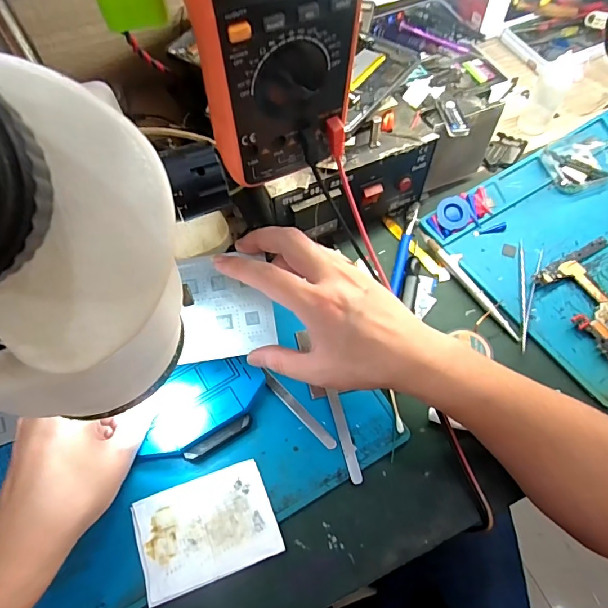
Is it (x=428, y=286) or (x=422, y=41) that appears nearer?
(x=428, y=286)

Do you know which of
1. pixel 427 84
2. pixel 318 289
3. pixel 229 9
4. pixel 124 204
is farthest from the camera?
pixel 427 84

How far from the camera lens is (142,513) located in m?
0.31

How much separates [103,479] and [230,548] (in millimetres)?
108

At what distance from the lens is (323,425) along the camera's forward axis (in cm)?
35.0

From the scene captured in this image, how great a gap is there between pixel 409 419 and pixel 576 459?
4.76 inches

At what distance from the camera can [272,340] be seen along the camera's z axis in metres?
0.33

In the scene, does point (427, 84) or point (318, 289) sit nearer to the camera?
point (318, 289)

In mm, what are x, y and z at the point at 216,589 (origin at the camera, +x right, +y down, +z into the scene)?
(-64, 209, 290)

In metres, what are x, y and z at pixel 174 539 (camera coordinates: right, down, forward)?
(-0.098, 0.178, 0.304)

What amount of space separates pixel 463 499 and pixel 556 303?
209mm

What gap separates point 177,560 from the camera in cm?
29.6

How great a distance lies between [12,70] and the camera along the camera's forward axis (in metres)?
0.09

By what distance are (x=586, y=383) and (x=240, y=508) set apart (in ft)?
1.01

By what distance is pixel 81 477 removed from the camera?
252 millimetres

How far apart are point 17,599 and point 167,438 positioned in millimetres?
133

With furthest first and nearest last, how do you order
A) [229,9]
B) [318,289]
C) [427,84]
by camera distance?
[427,84]
[318,289]
[229,9]

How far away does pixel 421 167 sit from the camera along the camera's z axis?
42.4 centimetres

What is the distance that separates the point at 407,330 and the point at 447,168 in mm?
248

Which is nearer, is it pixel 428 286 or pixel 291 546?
pixel 291 546

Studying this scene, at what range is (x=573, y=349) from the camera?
37.7 cm

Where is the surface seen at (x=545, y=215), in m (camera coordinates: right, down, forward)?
(0.255, -0.091, 0.461)

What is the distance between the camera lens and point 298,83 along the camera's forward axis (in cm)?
25.6
